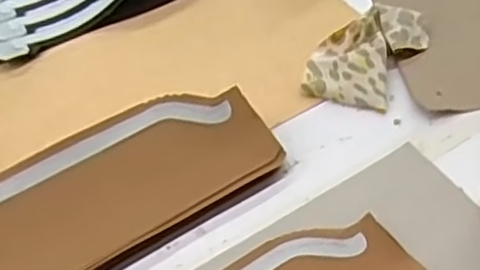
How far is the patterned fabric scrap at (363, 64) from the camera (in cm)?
63.8
